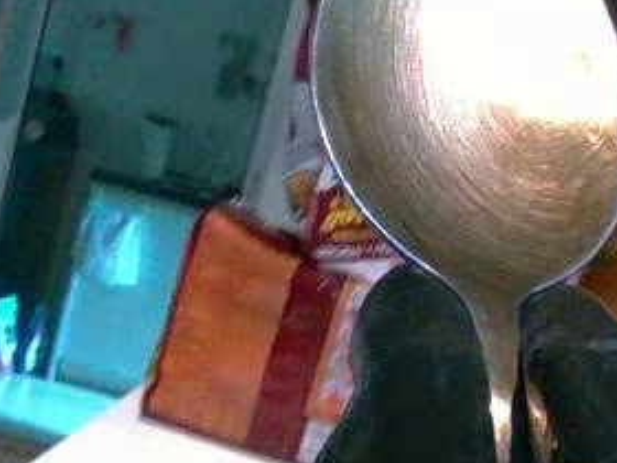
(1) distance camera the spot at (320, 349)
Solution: 50.0 centimetres.
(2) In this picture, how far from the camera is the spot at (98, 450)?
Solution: 47.9 centimetres.
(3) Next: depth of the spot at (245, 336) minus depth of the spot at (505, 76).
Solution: 40.1 centimetres.
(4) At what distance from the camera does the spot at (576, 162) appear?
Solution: 10.7 centimetres.
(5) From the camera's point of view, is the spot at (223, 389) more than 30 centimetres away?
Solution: Yes.
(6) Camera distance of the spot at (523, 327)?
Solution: 9.3 centimetres.
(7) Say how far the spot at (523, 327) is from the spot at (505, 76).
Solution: 3.4 centimetres.
